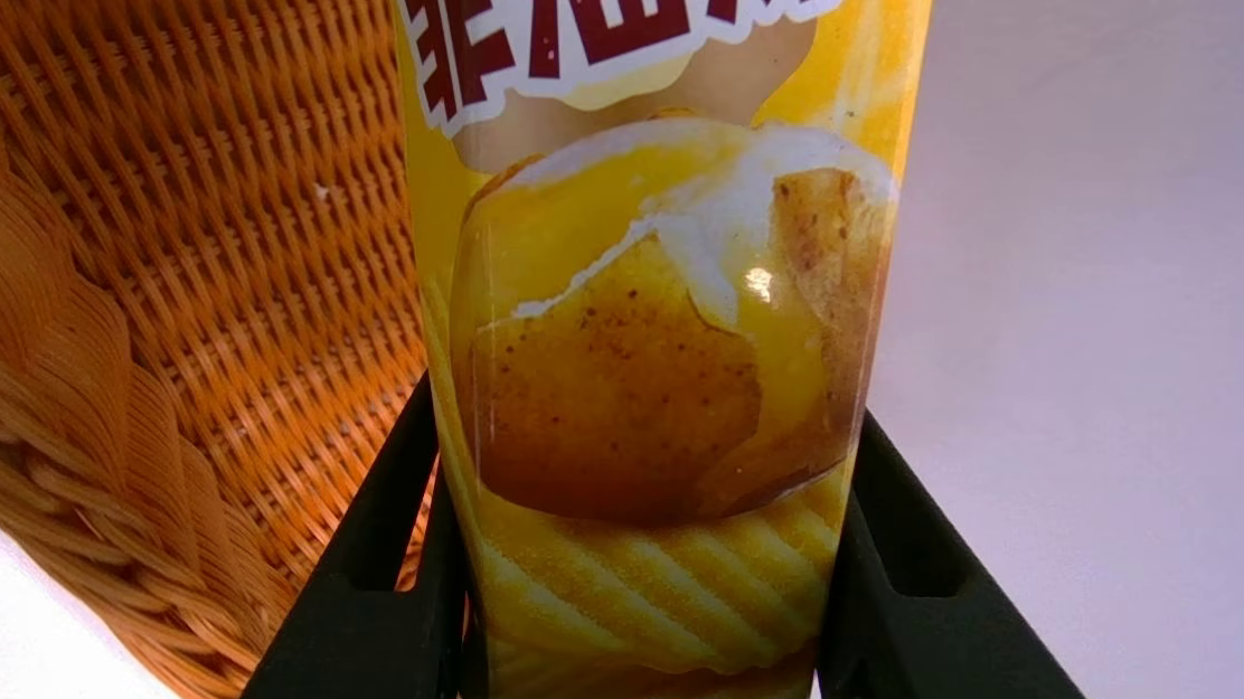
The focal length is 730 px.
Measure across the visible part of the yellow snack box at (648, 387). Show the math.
Actual size ~ 4.7 cm
Edges: (433, 387), (865, 387)
Apparent size = 865 - 433 = 432 px
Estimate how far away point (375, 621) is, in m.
0.081
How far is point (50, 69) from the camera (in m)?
0.159
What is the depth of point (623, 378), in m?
0.074
